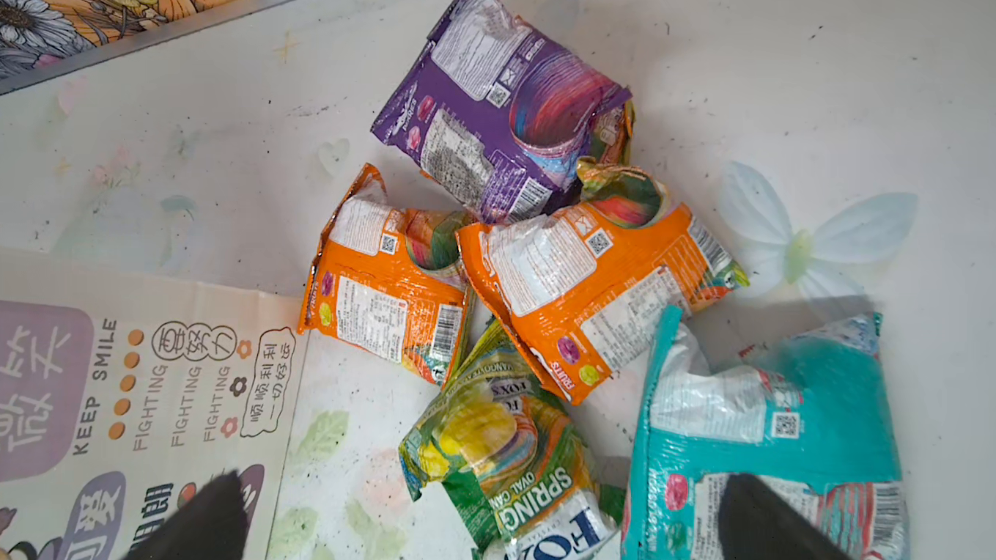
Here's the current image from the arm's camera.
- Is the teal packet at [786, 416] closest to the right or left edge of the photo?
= right
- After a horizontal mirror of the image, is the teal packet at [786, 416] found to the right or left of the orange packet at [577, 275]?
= left
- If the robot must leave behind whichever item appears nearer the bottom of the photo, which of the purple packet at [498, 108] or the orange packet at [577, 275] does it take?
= the purple packet
